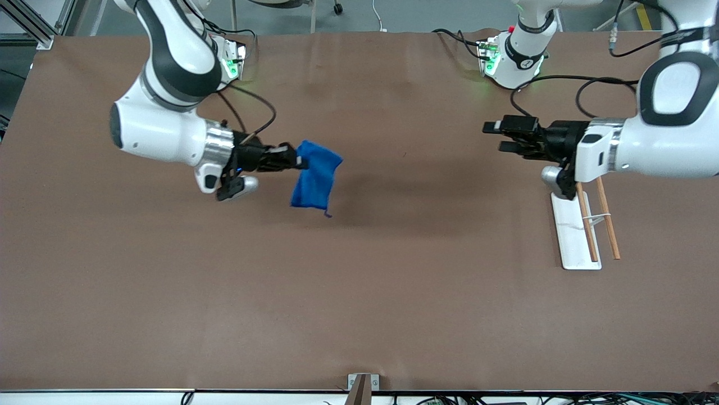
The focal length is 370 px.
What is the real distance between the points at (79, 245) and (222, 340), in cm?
54.7
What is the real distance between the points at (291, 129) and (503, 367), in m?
0.959
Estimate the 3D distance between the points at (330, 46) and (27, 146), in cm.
109.9
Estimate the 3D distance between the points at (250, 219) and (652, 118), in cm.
99.5
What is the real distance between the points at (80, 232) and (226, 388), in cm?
66.9
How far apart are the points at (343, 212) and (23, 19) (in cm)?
133.8
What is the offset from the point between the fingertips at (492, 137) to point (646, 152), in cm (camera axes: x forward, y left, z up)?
-20.2, -15.5, -5.7
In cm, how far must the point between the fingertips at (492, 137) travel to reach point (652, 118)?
26.4
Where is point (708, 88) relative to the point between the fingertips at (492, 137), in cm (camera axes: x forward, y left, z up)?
-25.0, -20.1, 2.1
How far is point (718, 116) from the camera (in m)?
0.496
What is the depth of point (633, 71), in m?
1.313
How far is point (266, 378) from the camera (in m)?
0.975
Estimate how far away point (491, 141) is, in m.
1.215
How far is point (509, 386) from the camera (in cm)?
95.7
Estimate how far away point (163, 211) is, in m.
1.154
